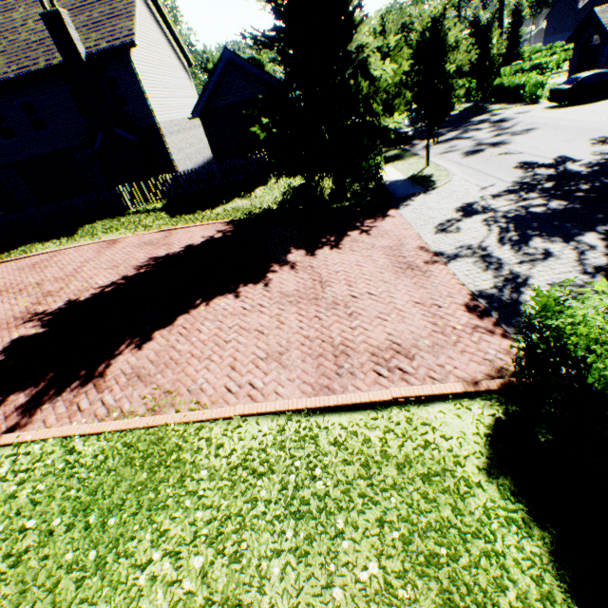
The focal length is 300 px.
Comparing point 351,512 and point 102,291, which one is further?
point 102,291

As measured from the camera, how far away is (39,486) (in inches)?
162

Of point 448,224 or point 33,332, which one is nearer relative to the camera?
point 33,332

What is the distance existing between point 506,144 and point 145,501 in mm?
21151

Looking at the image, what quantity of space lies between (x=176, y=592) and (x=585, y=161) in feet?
57.5

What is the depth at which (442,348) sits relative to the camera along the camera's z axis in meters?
5.64

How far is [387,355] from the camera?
5.61m

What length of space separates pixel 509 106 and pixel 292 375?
31806 millimetres

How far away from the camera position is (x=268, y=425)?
4680 millimetres

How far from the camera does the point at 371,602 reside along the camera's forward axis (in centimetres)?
290

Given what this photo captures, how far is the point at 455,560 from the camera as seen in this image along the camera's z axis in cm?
309

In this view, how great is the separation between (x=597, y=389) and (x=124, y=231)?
1611 centimetres

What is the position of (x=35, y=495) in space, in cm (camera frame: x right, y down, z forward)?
(-360, 257, 408)

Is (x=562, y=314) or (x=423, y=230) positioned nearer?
(x=562, y=314)

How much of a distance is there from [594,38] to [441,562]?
158ft

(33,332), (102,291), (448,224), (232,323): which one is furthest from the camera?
(448,224)

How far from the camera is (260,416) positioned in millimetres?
4836

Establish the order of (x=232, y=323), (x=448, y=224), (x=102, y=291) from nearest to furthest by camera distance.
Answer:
(x=232, y=323) → (x=102, y=291) → (x=448, y=224)

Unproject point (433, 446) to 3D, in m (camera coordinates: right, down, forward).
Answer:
(1.80, 1.97, 4.21)

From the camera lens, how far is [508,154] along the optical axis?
14961 mm

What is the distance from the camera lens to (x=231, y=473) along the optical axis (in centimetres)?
400

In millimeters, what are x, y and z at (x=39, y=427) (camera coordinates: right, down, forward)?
(-4345, 2036, 4992)

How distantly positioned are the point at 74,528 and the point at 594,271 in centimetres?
1010
